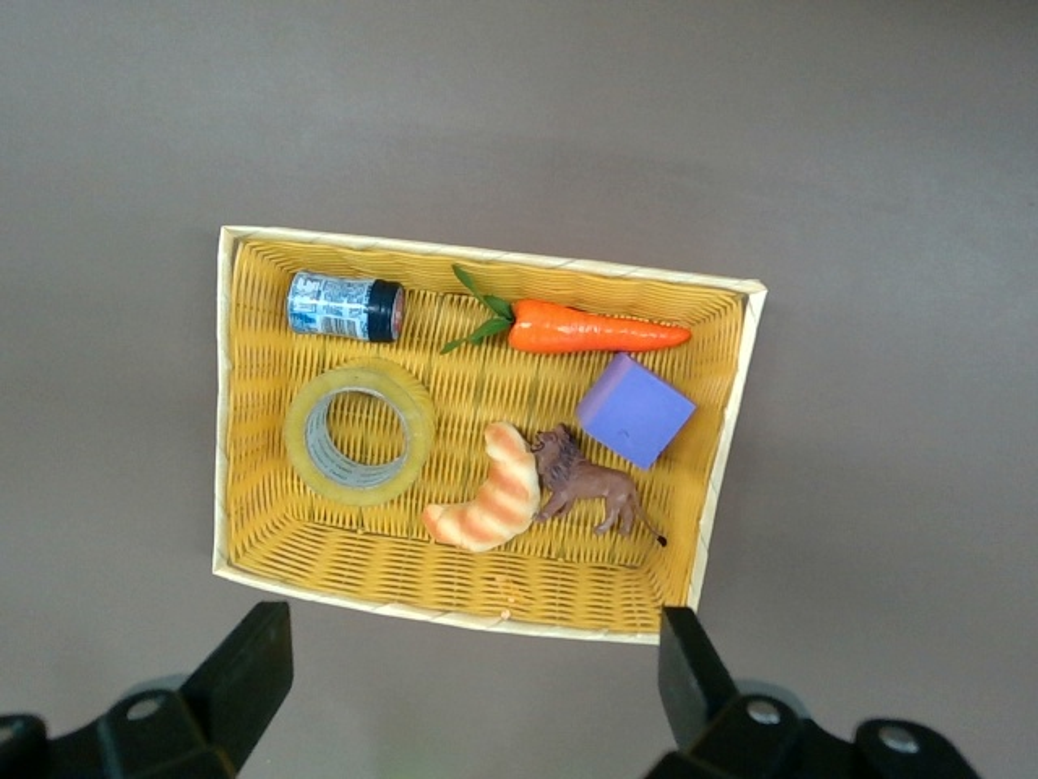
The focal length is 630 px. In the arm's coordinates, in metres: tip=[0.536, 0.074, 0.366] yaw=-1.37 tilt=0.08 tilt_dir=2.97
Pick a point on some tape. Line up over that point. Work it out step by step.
Tape: at (336, 477)
Where the gripper would land: (518, 380)
Error right in the image ≈ -0.145 m
Error up in the image ≈ -0.071 m
Image right, in the arm's axes = (cos(yaw), sin(yaw)) = (cos(-1.37), sin(-1.37)) = (0.199, -0.980)
Image up, in the arm's axes = (-sin(yaw), cos(yaw)) = (0.980, 0.199)
Move = error right × image right + error up × image up = -0.145 × (0.199, -0.980) + (-0.071) × (0.980, 0.199) = (-0.098, 0.128) m
Target = tip + move = (0.536, 0.074) + (-0.098, 0.128) = (0.438, 0.202) m
Distance to move = √((-0.098)² + 0.128²) = 0.161 m
Lined up before the move (within 0.02 m)? 0.161 ≥ 0.02, so no
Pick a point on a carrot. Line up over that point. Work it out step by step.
Carrot: at (545, 328)
Where the gripper would land: (518, 380)
Error right in the image ≈ 0.022 m
Error up in the image ≈ 0.046 m
Image right, in the arm's axes = (cos(yaw), sin(yaw)) = (cos(-1.37), sin(-1.37)) = (0.199, -0.980)
Image up, in the arm's axes = (-sin(yaw), cos(yaw)) = (0.980, 0.199)
Move = error right × image right + error up × image up = 0.022 × (0.199, -0.980) + 0.046 × (0.980, 0.199) = (0.049, -0.012) m
Target = tip + move = (0.536, 0.074) + (0.049, -0.012) = (0.585, 0.062) m
Distance to move = √(0.049² + (-0.012)²) = 0.050 m
Lined up before the move (within 0.02 m)? 0.050 ≥ 0.02, so no
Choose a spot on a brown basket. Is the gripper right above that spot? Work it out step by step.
Brown basket: at (560, 580)
Where the gripper would land: (518, 380)
Error right in the image ≈ 0.034 m
Error up in the image ≈ -0.169 m
Image right, in the arm's axes = (cos(yaw), sin(yaw)) = (cos(-1.37), sin(-1.37)) = (0.199, -0.980)
Image up, in the arm's axes = (-sin(yaw), cos(yaw)) = (0.980, 0.199)
Move = error right × image right + error up × image up = 0.034 × (0.199, -0.980) + (-0.169) × (0.980, 0.199) = (-0.159, -0.067) m
Target = tip + move = (0.536, 0.074) + (-0.159, -0.067) = (0.377, 0.007) m
Distance to move = √((-0.159)² + (-0.067)²) = 0.173 m
Lined up (within 0.02 m)? 0.173 ≥ 0.02, so no
